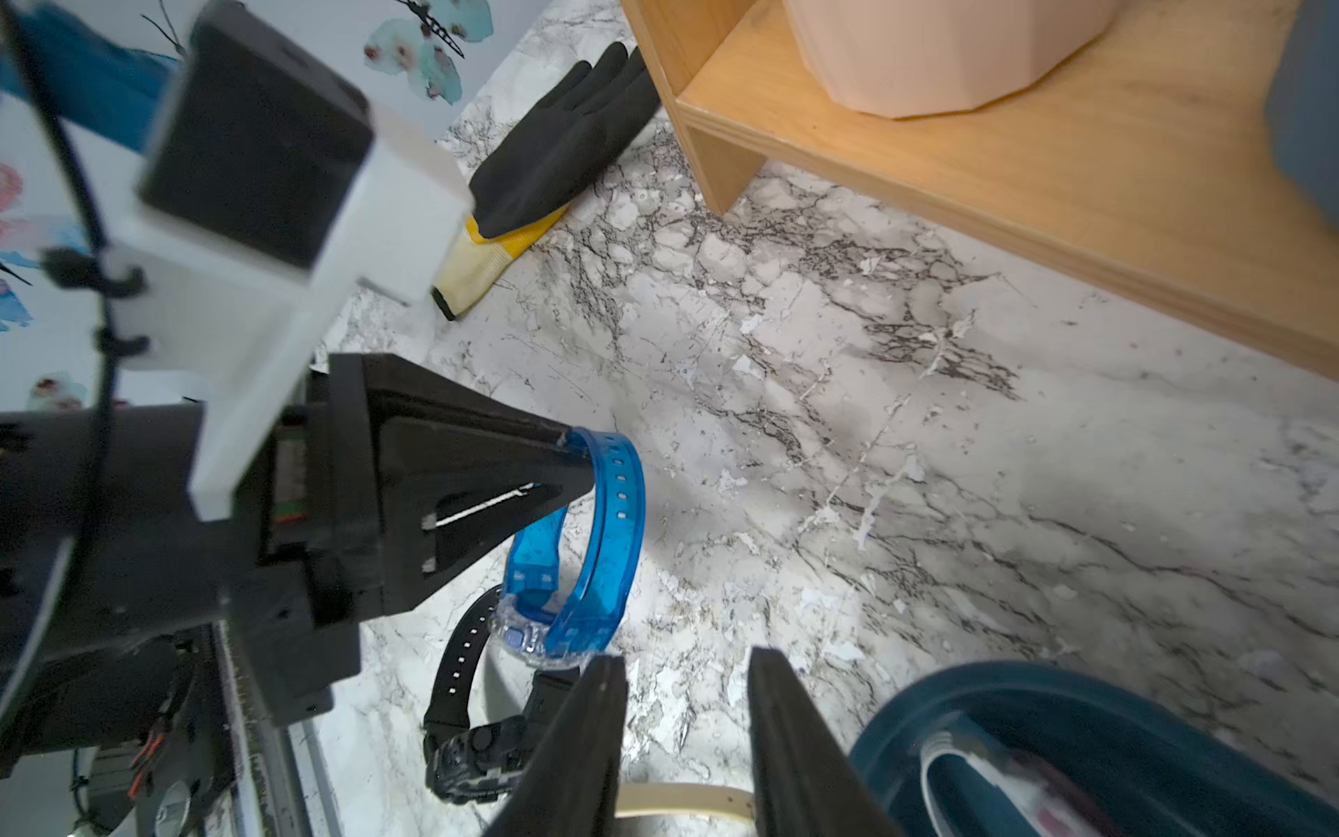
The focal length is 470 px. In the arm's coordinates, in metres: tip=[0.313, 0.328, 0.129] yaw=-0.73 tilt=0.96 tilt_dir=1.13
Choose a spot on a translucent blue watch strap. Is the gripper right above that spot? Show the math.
Translucent blue watch strap: at (574, 635)
Where the gripper would land: (781, 667)
Error right in the picture ≈ -0.048 m
Error up in the picture ≈ 0.009 m
Picture right, in the arm's axes = (cos(yaw), sin(yaw)) = (cos(-0.73), sin(-0.73)) = (0.745, -0.667)
Picture up, in the arm's axes = (-sin(yaw), cos(yaw)) = (0.667, 0.745)
Move = error right × picture right + error up × picture up = -0.048 × (0.745, -0.667) + 0.009 × (0.667, 0.745) = (-0.030, 0.039) m
New position = tip + move = (0.313, 0.328) + (-0.030, 0.039) = (0.283, 0.367) m
Distance to move = √((-0.030)² + 0.039²) = 0.049 m
Lined up (within 0.02 m)? 0.049 ≥ 0.02, so no
